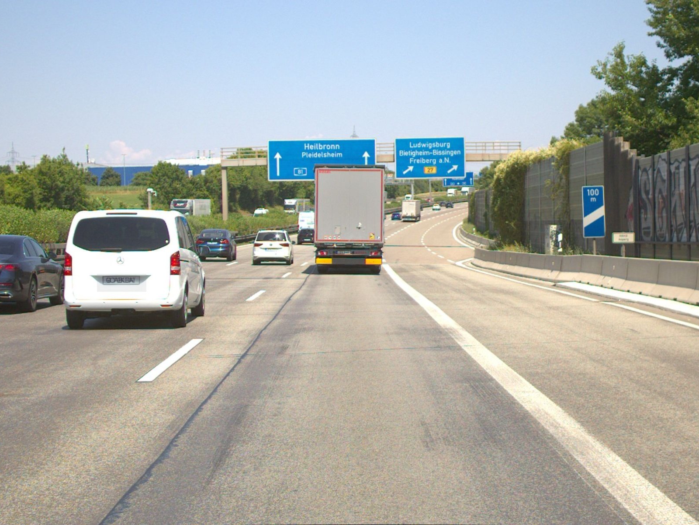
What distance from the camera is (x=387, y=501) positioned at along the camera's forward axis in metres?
8.62

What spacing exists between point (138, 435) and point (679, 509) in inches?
175

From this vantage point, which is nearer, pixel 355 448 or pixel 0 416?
pixel 355 448

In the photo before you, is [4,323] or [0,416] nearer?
[0,416]

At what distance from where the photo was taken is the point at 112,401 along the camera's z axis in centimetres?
1367

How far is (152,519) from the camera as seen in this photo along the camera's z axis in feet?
26.3

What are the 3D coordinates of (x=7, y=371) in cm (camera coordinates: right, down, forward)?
(-377, 119, 1653)

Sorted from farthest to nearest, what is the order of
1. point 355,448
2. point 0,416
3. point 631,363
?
point 631,363 → point 0,416 → point 355,448

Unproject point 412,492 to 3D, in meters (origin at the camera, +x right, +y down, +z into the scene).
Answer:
(0.37, 1.35, 8.83)

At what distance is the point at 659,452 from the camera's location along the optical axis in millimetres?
10486

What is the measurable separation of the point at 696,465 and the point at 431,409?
3.40 m

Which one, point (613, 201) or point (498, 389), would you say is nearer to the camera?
point (498, 389)

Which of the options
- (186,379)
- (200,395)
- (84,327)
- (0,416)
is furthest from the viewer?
(84,327)

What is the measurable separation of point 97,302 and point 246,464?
12.1 meters

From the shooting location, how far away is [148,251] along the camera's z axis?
21742mm

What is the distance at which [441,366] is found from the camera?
1690cm

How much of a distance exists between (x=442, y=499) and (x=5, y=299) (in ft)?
61.9

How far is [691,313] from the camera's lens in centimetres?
2674

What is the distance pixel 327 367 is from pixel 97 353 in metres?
3.63

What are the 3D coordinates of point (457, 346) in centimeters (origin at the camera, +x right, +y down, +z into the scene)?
(144, 111, 1987)

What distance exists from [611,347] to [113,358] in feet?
21.4

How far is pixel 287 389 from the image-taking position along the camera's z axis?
14.6m

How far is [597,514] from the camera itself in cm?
820
